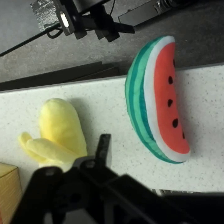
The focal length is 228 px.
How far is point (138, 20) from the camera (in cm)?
102.9
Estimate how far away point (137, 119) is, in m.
0.220
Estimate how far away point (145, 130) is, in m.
0.220
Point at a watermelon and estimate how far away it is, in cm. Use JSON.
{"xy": [159, 100], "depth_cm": 21.3}
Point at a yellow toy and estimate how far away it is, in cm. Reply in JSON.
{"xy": [61, 124], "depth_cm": 26.8}
